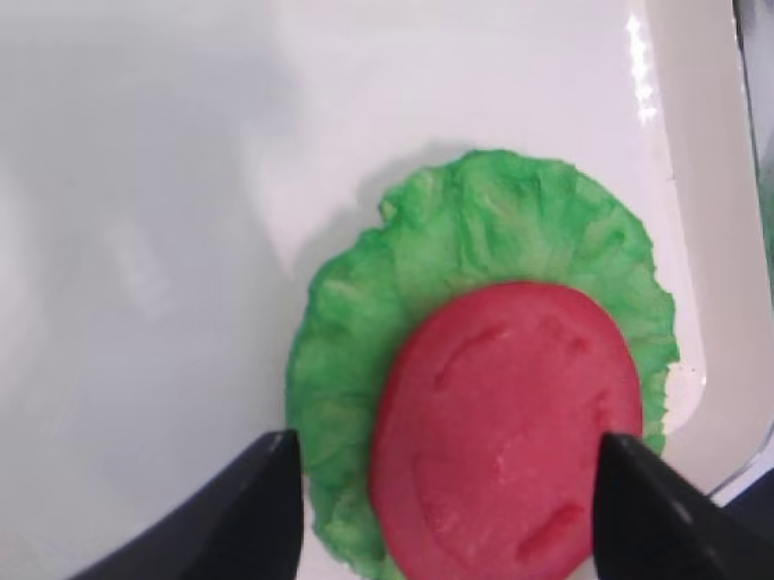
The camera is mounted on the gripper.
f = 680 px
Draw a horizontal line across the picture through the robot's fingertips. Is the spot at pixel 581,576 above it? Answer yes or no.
No
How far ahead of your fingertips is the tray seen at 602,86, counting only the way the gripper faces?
Around 109 millimeters
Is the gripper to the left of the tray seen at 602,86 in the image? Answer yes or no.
Yes
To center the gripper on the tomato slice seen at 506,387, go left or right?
Right
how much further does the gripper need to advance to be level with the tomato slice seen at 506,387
Around 33 millimeters
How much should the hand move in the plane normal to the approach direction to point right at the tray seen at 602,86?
Right by 47 millimeters; up by 56 millimeters
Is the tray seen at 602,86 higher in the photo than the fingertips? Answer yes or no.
Yes
